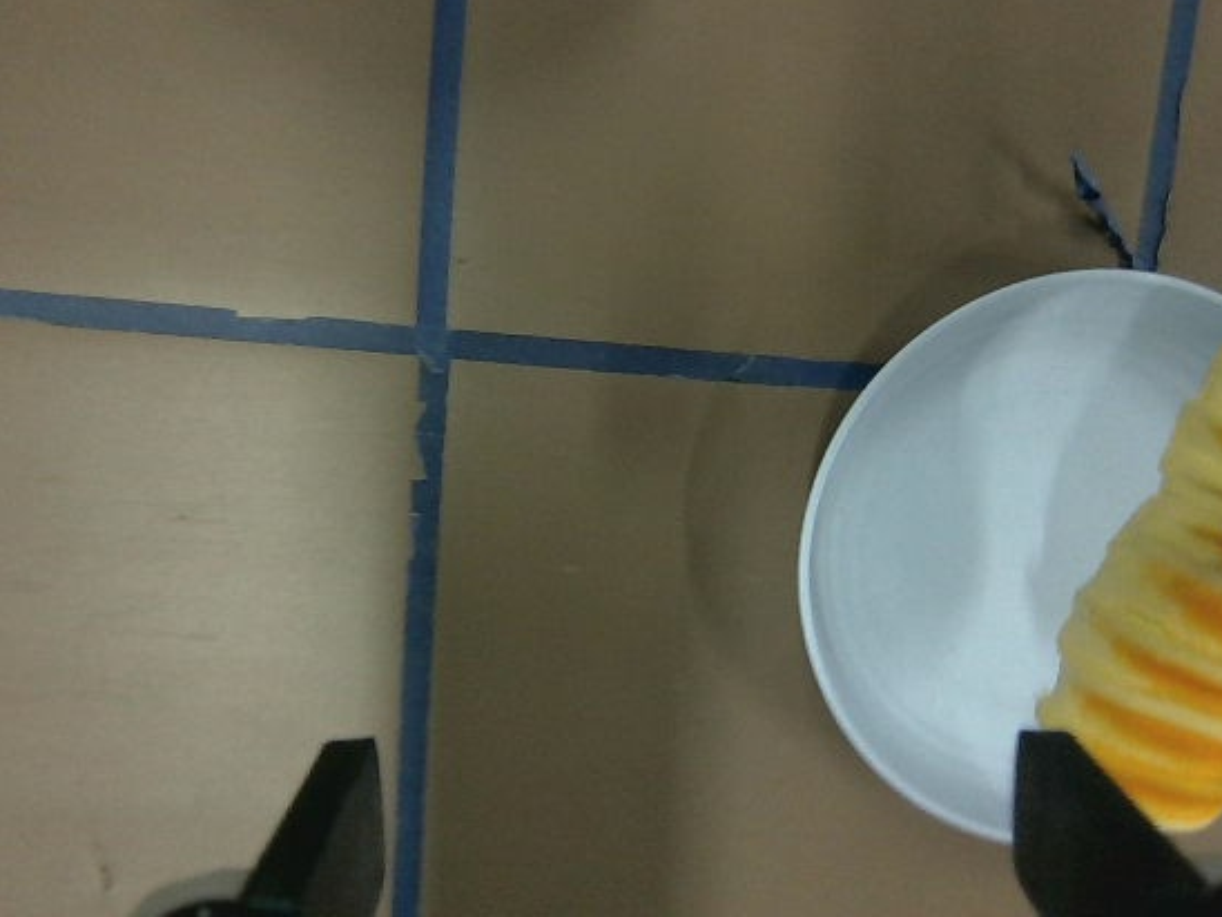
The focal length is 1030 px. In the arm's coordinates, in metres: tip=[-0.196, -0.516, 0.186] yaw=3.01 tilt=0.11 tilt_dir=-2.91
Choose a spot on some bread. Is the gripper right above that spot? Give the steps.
Bread: at (1196, 652)
Going straight down, the gripper lands at: (594, 512)
Error right in the picture ≈ 0.143 m
Error up in the picture ≈ -0.019 m
Picture right, in the arm's axes = (cos(yaw), sin(yaw)) = (cos(3.01), sin(3.01)) = (-0.991, 0.131)
Picture up, in the arm's axes = (-sin(yaw), cos(yaw)) = (-0.131, -0.991)
Move = error right × picture right + error up × picture up = 0.143 × (-0.991, 0.131) + (-0.019) × (-0.131, -0.991) = (-0.139, 0.038) m
Goal = tip + move = (-0.196, -0.516) + (-0.139, 0.038) = (-0.335, -0.478) m
Distance to move = √((-0.139)² + 0.038²) = 0.144 m
Lined up (within 0.02 m)? 0.144 ≥ 0.02, so no
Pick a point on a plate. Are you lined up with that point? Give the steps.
Plate: at (939, 585)
Going straight down, the gripper lands at: (594, 512)
Error right in the picture ≈ 0.121 m
Error up in the picture ≈ -0.030 m
Picture right, in the arm's axes = (cos(yaw), sin(yaw)) = (cos(3.01), sin(3.01)) = (-0.991, 0.131)
Picture up, in the arm's axes = (-sin(yaw), cos(yaw)) = (-0.131, -0.991)
Move = error right × picture right + error up × picture up = 0.121 × (-0.991, 0.131) + (-0.030) × (-0.131, -0.991) = (-0.116, 0.046) m
Goal = tip + move = (-0.196, -0.516) + (-0.116, 0.046) = (-0.312, -0.470) m
Distance to move = √((-0.116)² + 0.046²) = 0.125 m
Lined up (within 0.02 m)? 0.125 ≥ 0.02, so no
